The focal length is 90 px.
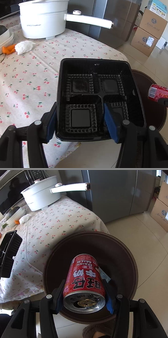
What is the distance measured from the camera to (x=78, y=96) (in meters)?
0.129

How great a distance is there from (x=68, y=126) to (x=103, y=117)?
1.86 inches

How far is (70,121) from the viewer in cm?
11.8

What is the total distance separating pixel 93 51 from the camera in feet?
1.057

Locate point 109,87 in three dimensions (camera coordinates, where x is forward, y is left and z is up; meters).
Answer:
(0.145, -0.039, -0.006)

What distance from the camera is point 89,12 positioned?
0.410 m

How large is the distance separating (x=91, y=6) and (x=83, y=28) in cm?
16.1

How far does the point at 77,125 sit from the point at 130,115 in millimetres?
78

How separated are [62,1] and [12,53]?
0.278 meters

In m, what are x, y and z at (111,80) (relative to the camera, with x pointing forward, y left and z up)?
(0.153, -0.046, 0.005)

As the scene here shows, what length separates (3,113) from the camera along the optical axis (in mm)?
147

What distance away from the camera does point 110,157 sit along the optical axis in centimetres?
36.7

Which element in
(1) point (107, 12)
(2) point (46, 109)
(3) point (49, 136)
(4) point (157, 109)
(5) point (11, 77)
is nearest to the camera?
(3) point (49, 136)

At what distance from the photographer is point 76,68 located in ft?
0.488

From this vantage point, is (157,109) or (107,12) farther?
(107,12)

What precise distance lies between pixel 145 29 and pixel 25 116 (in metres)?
1.365

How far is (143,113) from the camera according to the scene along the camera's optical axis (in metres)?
0.103

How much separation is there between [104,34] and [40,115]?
0.553 metres

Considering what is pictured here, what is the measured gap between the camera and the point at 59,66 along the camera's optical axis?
25.1 cm

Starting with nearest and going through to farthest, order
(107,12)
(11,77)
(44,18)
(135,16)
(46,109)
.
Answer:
(46,109) < (11,77) < (44,18) < (107,12) < (135,16)

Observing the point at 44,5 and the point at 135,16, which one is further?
the point at 135,16

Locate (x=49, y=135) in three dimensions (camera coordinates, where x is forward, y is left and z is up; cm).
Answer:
(6.8, 2.9, -4.4)
